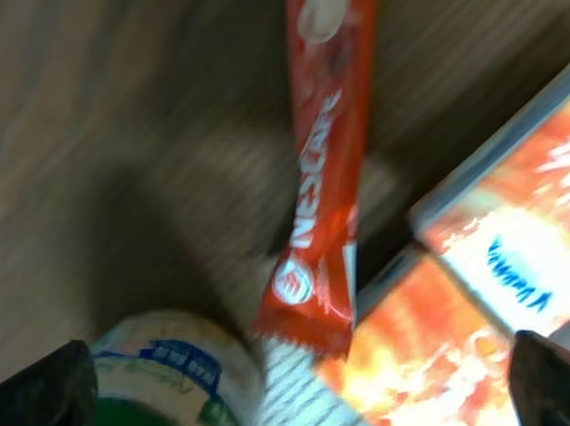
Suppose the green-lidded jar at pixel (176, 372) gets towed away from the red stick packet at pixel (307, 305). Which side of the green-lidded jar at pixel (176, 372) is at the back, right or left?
right
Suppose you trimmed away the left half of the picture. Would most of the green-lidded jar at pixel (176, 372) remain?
no
